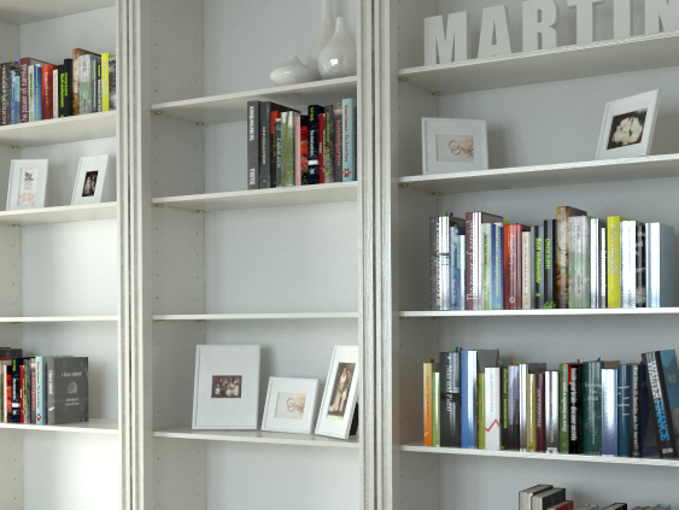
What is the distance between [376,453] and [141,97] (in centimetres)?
150

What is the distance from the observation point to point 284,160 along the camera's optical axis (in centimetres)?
349

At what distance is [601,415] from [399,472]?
2.18ft

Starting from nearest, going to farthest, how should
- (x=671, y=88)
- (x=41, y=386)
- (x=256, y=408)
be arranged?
(x=671, y=88) < (x=256, y=408) < (x=41, y=386)

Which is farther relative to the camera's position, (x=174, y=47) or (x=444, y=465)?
(x=174, y=47)

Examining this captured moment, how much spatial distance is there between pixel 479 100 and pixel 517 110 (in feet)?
0.46

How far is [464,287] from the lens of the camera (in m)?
3.18

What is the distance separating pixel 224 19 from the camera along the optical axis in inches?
160

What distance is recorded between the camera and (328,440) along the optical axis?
11.1 ft

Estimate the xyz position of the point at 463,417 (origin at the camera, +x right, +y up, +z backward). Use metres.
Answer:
(0.37, -0.48, -3.15)

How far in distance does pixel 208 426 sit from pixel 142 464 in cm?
26

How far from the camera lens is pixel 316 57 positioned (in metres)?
3.66

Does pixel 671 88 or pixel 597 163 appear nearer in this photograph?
pixel 597 163

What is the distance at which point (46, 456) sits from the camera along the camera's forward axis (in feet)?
14.5

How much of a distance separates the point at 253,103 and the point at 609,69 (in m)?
1.14

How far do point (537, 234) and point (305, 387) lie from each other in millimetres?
1034

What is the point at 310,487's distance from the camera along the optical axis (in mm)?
3759

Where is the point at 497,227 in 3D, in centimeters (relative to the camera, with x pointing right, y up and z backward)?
(46, 8, -313)

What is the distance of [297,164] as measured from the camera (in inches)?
137

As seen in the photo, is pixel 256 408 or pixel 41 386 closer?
pixel 256 408

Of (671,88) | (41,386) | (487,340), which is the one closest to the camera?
(671,88)

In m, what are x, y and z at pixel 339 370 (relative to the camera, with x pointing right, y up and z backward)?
(0.00, -0.39, -3.54)

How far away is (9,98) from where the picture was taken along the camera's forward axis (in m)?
4.34
